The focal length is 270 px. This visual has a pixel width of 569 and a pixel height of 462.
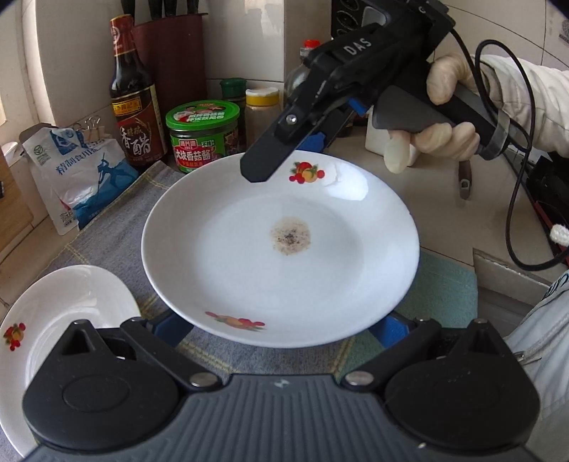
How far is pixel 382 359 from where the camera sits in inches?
2.63

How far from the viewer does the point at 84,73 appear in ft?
0.861

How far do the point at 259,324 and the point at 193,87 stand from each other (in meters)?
0.397

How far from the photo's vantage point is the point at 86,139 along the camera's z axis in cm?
27.3

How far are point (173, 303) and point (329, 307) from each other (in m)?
0.082

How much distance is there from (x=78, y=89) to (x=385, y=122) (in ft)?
1.404

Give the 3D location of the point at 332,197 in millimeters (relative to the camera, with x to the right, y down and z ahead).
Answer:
(39, -32, 204)

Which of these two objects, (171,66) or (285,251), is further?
(171,66)

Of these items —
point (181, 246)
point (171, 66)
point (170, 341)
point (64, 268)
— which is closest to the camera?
point (170, 341)

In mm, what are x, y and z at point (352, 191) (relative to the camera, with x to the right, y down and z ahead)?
(54, -36, 197)

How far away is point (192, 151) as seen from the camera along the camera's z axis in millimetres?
318

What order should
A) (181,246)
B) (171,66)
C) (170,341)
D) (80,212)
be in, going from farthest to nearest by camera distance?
(171,66)
(80,212)
(181,246)
(170,341)

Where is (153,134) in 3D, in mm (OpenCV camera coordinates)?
(-183, -147, 324)

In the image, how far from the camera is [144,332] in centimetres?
8.3

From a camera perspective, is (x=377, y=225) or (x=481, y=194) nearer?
(x=377, y=225)

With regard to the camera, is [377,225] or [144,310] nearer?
[377,225]

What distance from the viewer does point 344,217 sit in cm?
19.2

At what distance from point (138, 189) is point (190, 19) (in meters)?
0.276

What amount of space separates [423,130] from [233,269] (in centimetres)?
16.7

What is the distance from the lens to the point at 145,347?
0.074 m

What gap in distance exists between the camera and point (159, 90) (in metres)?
0.315

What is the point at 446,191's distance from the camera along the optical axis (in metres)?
0.335

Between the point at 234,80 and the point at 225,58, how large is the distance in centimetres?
6.2
